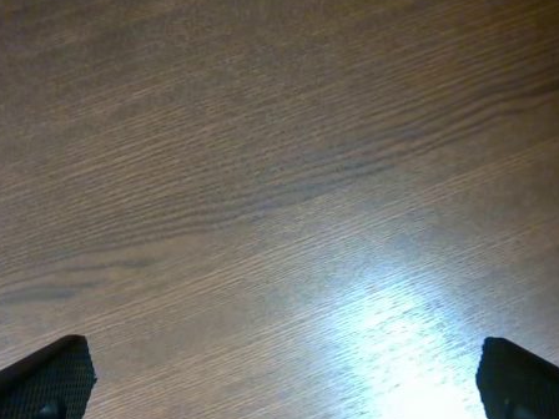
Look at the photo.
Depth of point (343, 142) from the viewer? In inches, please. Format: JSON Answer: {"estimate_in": 10.1}
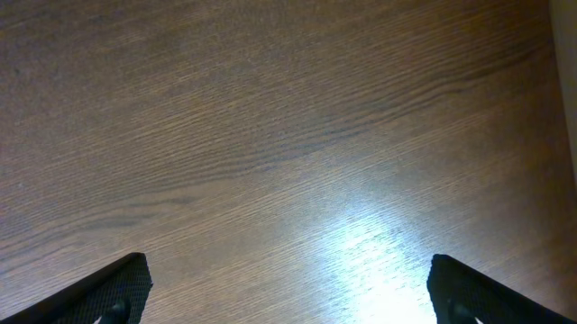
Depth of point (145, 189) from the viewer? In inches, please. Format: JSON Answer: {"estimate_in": 9.6}
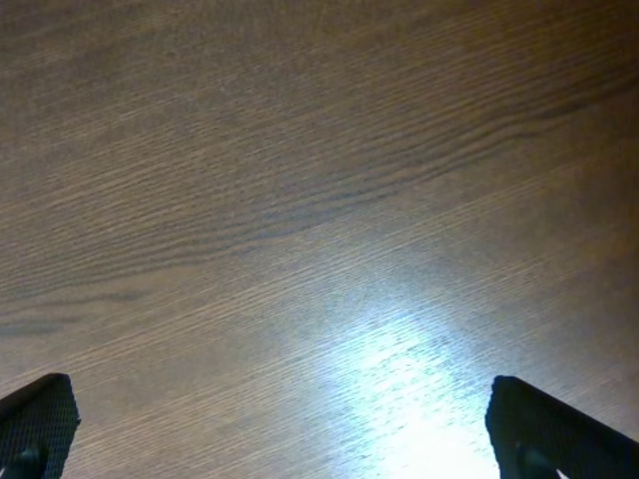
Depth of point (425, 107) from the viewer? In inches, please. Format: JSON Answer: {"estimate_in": 10.5}
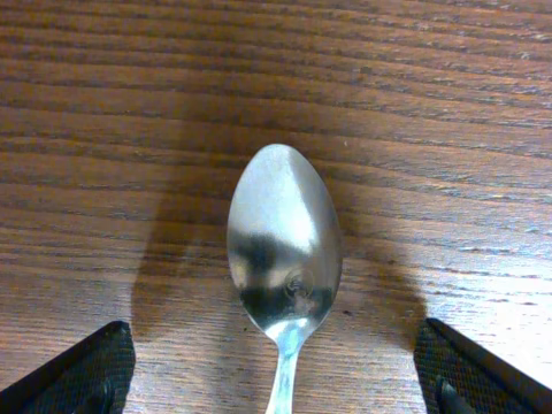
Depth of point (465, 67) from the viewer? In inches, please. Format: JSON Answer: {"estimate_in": 3.1}
